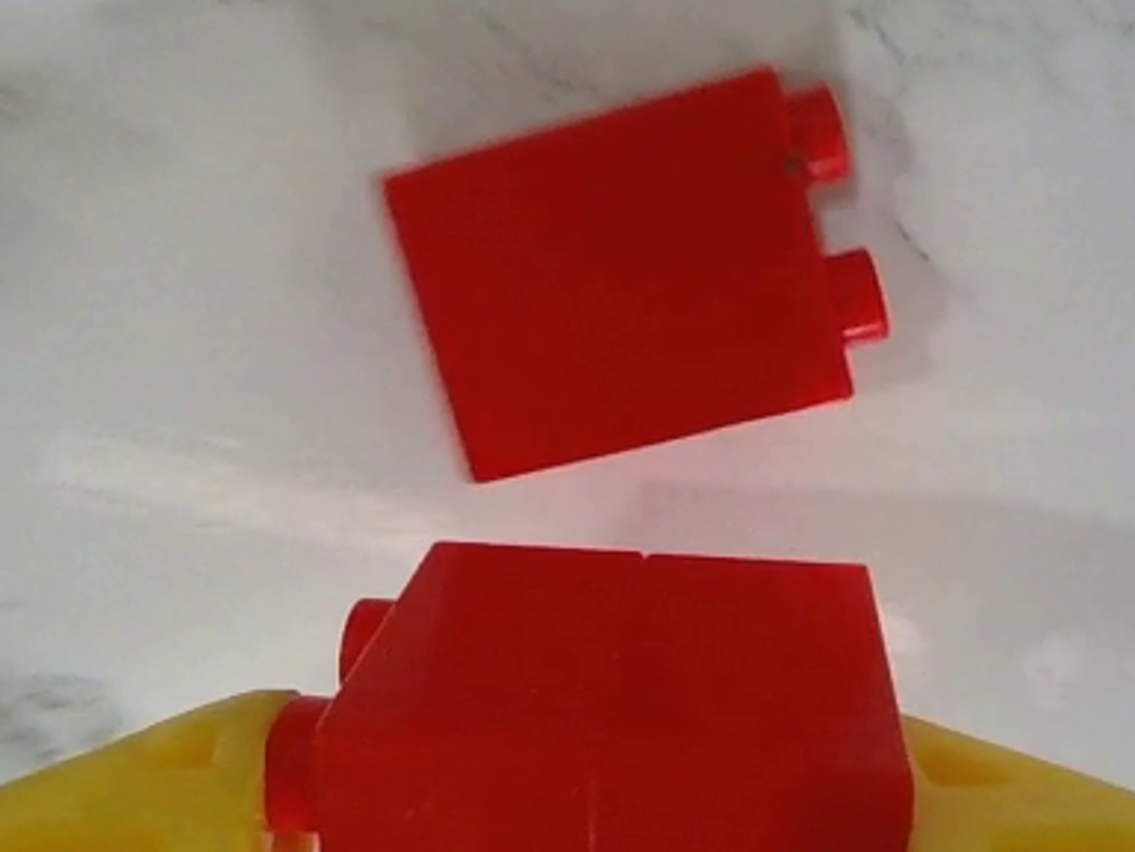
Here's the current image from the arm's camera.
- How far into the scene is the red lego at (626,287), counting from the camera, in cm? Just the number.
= 10.7
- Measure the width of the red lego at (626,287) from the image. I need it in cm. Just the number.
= 3.8
